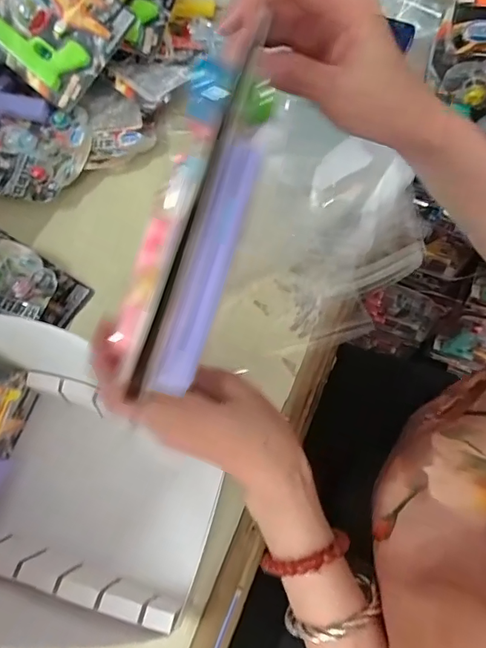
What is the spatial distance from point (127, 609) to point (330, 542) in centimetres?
17.9

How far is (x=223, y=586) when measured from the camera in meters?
0.376

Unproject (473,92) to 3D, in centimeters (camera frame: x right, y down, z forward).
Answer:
(21.8, -22.0, 41.8)

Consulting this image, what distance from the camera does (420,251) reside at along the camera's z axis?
0.424 m

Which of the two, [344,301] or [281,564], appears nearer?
[281,564]

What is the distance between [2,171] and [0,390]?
285mm

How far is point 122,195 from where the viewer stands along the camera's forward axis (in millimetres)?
531

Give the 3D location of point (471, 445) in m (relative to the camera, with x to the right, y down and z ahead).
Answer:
(0.125, 0.066, 0.251)

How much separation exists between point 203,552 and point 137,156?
43.7 cm

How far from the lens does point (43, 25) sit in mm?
502

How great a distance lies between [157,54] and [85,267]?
284 millimetres

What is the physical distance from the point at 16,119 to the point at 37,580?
0.498 m

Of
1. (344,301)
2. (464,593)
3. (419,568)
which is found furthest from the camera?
(344,301)

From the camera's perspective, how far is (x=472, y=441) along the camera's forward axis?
251 millimetres

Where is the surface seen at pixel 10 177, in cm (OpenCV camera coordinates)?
(-27.4, -17.3, 50.0)

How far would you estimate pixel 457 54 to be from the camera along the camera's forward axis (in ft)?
1.283

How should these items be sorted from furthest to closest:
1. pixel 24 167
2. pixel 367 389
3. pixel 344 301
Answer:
pixel 367 389
pixel 24 167
pixel 344 301

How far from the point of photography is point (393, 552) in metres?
0.274

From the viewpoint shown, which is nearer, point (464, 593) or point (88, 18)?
point (464, 593)

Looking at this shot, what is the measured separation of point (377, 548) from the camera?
28.4cm

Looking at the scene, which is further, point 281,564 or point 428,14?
point 428,14

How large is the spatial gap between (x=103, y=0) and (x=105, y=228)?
0.264m

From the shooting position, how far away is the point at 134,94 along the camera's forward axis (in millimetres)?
518
